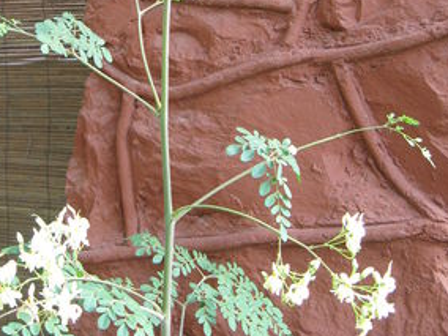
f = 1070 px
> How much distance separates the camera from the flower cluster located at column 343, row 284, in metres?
0.758
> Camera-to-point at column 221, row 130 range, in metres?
1.004
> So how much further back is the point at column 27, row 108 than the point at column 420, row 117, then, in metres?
0.358
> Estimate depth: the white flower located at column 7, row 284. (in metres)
0.692
